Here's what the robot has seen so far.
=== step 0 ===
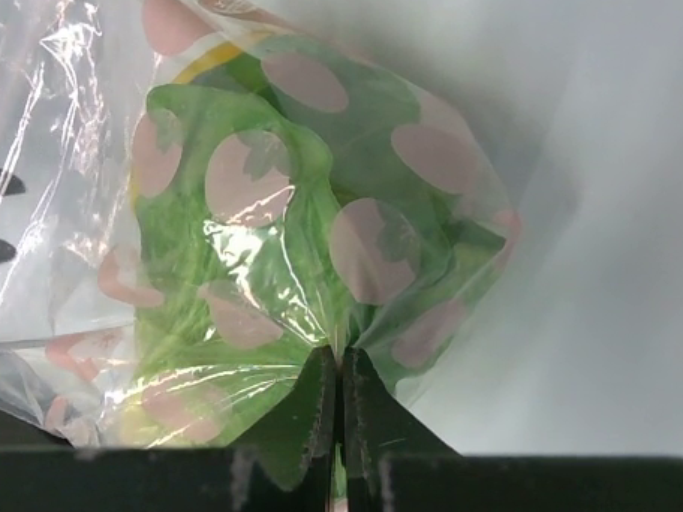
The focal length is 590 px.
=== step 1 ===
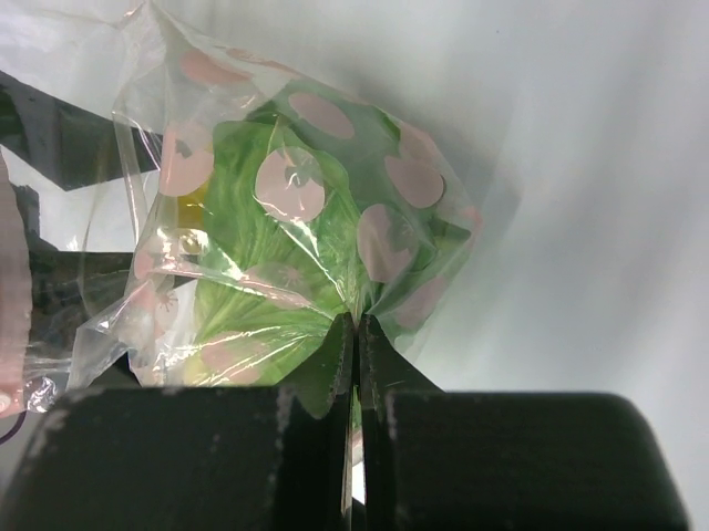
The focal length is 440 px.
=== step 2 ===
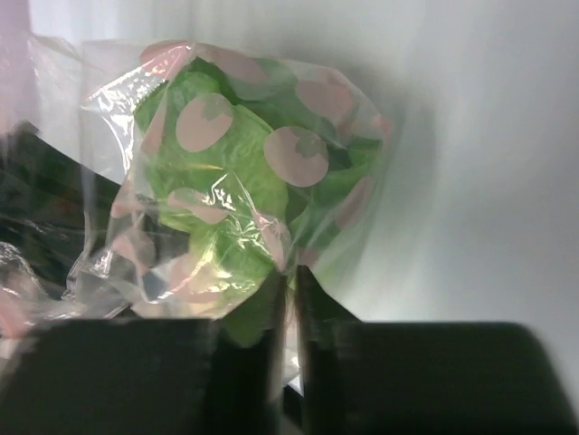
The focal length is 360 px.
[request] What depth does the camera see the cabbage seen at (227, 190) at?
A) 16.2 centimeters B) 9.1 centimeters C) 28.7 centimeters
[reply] A
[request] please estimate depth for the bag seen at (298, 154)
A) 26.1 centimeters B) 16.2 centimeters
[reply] B
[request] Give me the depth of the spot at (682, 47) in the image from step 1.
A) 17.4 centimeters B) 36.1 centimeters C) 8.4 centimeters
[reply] A
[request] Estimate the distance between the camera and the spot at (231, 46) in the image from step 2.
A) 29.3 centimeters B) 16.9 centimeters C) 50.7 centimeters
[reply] A
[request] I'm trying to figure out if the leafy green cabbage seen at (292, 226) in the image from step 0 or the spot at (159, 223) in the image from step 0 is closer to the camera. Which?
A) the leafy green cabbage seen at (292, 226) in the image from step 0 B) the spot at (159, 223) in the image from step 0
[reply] A
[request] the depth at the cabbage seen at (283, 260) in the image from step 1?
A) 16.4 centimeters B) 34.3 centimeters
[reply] A
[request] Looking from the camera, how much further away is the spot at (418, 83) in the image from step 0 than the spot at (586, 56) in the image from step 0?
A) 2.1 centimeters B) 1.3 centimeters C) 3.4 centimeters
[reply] C
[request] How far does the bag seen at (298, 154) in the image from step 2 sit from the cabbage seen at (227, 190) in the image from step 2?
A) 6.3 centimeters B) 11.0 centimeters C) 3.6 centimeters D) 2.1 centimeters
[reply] C
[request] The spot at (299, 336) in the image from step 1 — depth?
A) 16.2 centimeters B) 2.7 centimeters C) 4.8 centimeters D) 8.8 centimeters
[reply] A
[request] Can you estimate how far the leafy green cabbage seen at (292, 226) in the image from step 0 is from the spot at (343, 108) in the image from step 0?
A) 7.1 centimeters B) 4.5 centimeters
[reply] B
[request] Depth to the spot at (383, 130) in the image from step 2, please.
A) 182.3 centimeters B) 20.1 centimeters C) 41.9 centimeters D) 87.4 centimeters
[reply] B
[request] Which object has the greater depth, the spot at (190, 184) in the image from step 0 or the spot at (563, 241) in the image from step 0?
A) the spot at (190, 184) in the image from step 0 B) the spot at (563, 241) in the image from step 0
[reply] B
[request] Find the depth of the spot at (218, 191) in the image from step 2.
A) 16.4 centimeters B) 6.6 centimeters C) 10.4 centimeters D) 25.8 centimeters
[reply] A
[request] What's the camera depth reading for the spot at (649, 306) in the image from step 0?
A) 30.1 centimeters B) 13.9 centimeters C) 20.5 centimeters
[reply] C
